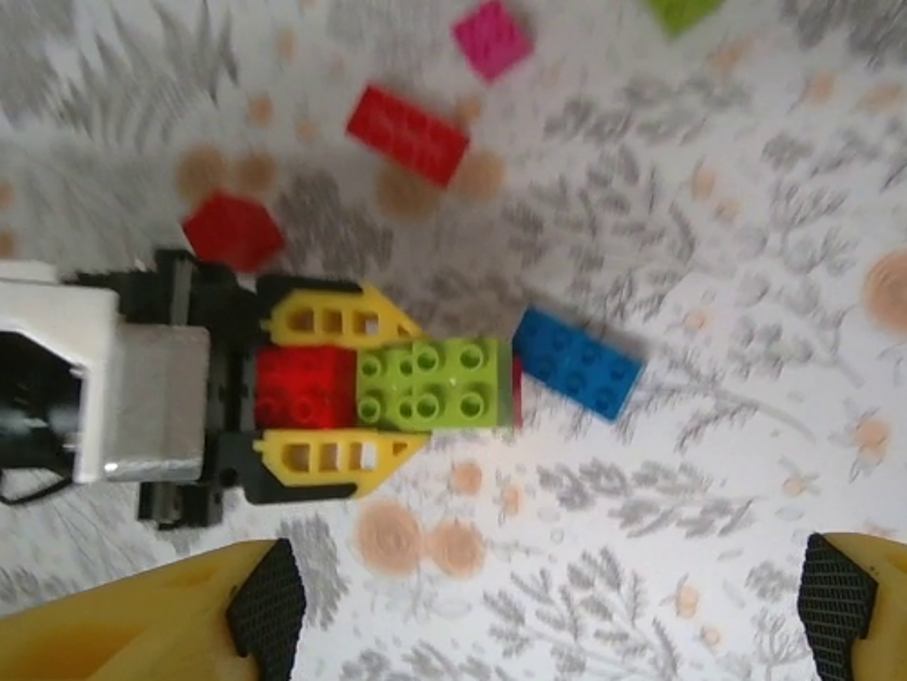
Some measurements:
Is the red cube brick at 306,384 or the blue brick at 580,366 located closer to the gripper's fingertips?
The red cube brick
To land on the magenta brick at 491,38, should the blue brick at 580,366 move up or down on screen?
Up
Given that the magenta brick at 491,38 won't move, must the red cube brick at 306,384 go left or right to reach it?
Right
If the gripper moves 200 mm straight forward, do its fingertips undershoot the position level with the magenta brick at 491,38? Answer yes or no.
Yes
